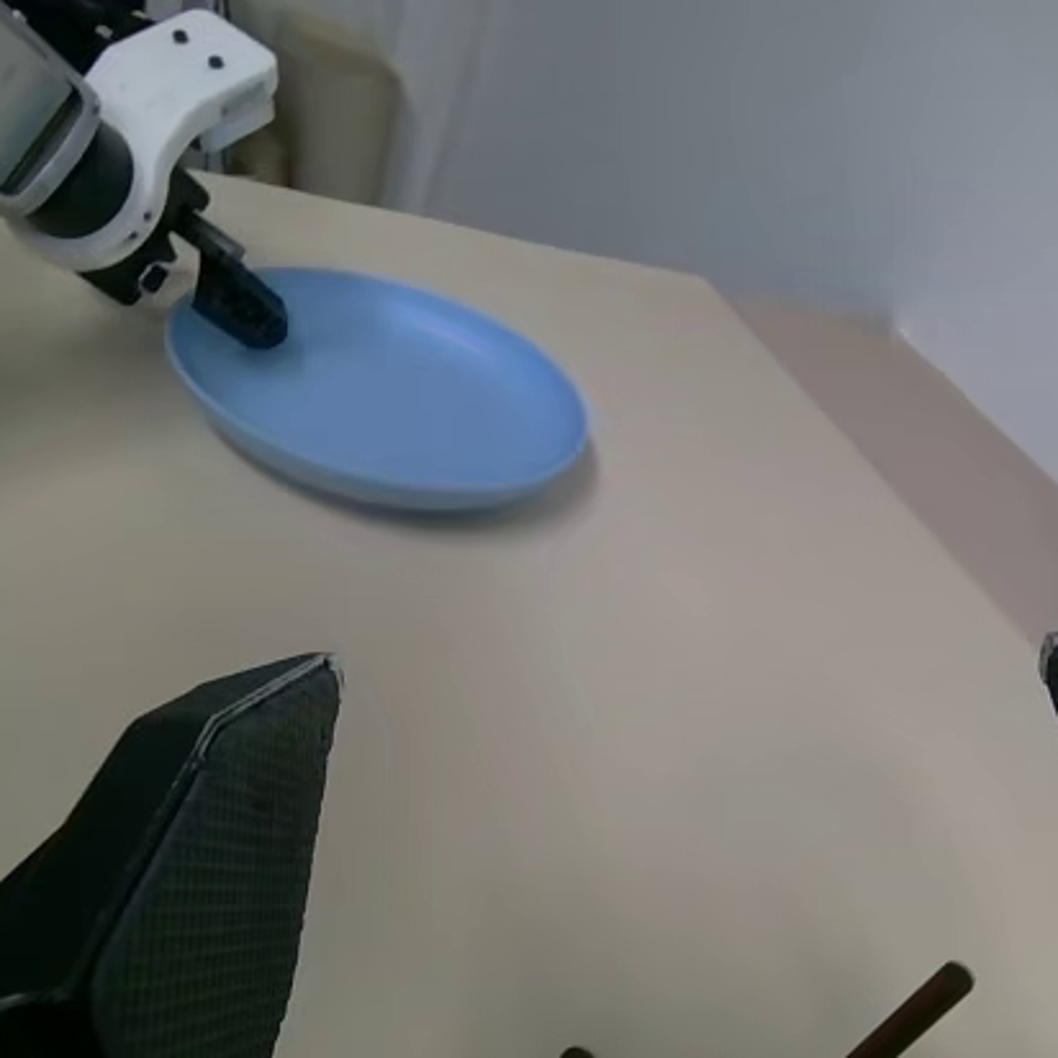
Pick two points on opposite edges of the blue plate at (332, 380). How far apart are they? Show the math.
Physical size ≈ 19.0 cm
Edges: (167, 339), (583, 443)
Apparent size = √((583 - 167)² + (443 - 339)²) = 429 px
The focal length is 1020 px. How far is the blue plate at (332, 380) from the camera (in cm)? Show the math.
Distance from the camera = focal length · physical size / apparent size = 1020 · 19.0 / 429 = 45.2 cm
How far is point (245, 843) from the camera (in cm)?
7.7
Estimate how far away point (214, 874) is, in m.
0.071
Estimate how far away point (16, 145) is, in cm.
33.2
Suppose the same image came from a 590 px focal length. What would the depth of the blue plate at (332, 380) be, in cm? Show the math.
Distance from the camera = focal length · physical size / apparent size = 590 · 19.0 / 429 = 26.1 cm
